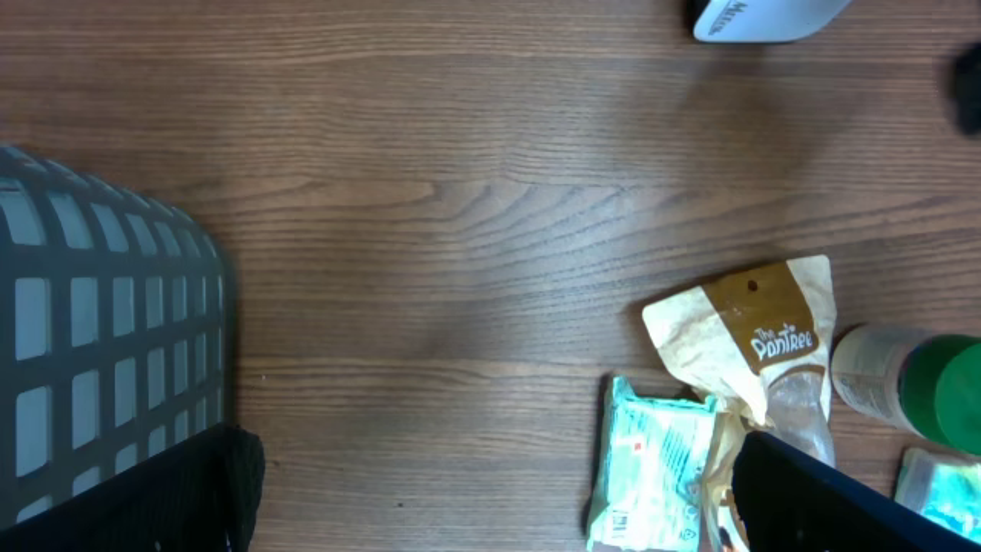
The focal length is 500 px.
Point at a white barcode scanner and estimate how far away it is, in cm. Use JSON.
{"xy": [788, 28], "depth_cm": 32.6}
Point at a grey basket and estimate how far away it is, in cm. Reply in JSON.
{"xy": [117, 315], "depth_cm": 19.7}
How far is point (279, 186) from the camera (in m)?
0.341
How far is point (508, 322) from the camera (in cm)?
34.9
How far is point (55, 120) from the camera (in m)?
0.335
